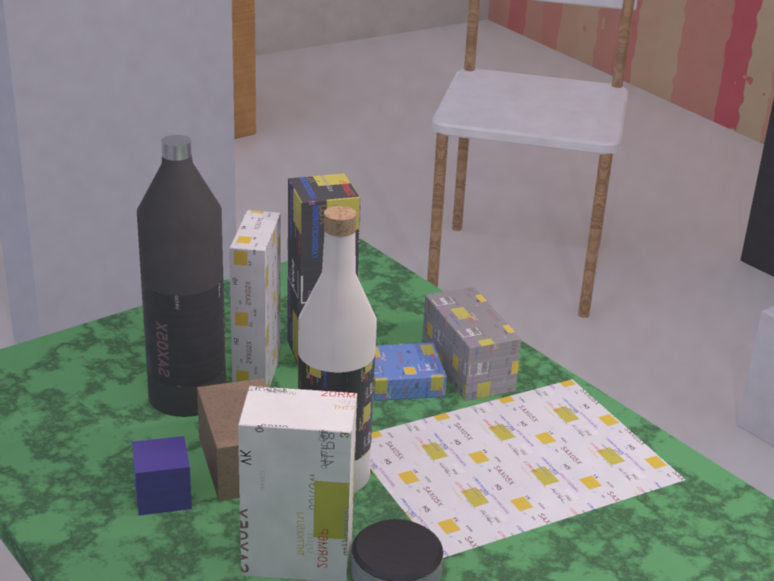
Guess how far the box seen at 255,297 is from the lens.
About 1.33 metres.

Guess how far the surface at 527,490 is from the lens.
About 1.27 metres.

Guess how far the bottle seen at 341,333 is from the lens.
About 1.16 metres.

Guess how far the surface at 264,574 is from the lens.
About 1.14 metres.

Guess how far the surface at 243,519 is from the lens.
About 1.11 metres.

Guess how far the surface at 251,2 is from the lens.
About 3.73 metres.

